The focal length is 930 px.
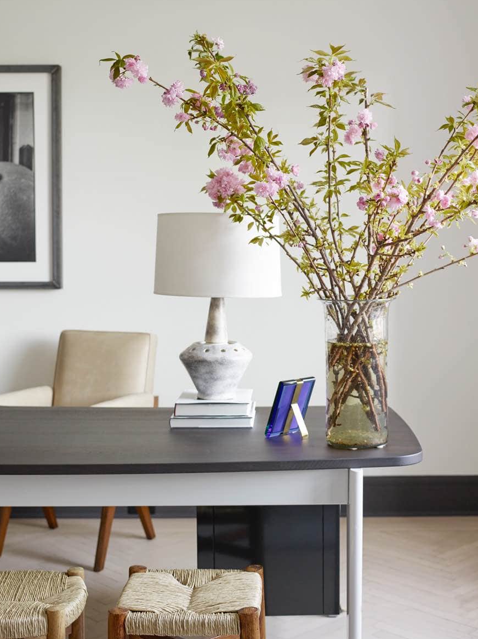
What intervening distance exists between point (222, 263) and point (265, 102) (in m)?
2.03

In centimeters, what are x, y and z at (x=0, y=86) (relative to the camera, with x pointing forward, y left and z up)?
(452, 118, 115)

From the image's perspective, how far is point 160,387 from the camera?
471cm

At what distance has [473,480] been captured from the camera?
4.69 m

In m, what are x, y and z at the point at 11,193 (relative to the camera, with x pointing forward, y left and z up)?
(4.56, 1.13, 0.63)

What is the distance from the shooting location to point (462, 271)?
4621mm

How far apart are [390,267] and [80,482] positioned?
3.27 ft

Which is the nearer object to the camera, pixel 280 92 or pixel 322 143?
pixel 322 143

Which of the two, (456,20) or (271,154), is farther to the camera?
(456,20)

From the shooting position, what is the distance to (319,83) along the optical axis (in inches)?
89.4

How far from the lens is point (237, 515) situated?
3102 millimetres

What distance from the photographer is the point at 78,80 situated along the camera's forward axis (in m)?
4.54

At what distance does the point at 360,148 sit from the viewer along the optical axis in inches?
182

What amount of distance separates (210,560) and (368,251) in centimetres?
125

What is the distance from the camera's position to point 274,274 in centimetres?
285

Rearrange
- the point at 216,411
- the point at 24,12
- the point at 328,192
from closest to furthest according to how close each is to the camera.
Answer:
the point at 328,192, the point at 216,411, the point at 24,12

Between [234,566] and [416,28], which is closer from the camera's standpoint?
[234,566]

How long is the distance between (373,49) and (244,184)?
245 cm

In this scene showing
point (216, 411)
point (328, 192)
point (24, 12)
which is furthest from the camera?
point (24, 12)

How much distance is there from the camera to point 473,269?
462 centimetres

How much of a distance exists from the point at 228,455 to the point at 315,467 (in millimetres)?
235

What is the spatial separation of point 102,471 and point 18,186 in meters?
2.50

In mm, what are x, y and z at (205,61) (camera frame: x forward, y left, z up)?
(2350, 86, 662)
